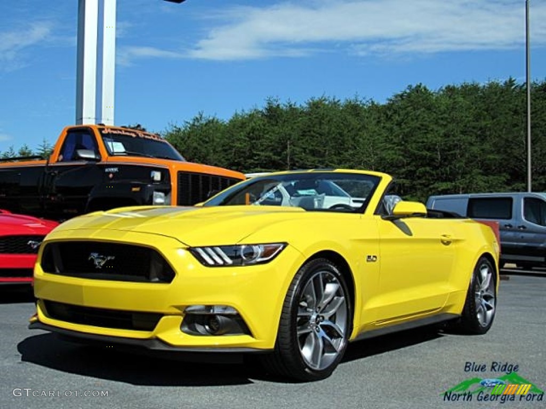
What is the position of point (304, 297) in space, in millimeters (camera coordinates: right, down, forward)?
(202, 594, 4355)

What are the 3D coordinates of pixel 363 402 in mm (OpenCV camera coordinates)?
(513, 1127, 3873)

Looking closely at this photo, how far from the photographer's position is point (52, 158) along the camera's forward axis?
34.4ft

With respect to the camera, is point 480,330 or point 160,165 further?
point 160,165

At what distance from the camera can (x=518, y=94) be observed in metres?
43.7

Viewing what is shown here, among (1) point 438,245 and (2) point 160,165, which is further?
(2) point 160,165

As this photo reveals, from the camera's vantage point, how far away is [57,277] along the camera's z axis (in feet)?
14.4

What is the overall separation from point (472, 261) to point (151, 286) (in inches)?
138

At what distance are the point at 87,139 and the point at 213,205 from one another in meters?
5.19

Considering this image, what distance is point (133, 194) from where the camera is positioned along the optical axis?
8.95 metres

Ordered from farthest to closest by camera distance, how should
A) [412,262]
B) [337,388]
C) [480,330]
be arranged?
[480,330], [412,262], [337,388]

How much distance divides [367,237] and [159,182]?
16.5 ft

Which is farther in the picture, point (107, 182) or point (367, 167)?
point (367, 167)

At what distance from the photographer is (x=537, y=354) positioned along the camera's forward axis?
542 cm

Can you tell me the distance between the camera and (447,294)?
19.3ft

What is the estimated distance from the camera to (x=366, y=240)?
4.87 meters

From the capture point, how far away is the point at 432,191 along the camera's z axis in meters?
37.6

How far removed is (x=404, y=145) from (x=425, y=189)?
3.39 m

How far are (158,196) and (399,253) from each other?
4567 millimetres

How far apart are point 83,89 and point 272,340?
12.2 m

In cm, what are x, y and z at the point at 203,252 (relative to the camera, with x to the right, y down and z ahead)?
(-41, 28, 398)

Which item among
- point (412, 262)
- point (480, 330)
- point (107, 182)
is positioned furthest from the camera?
point (107, 182)

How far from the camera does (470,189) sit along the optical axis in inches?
1451
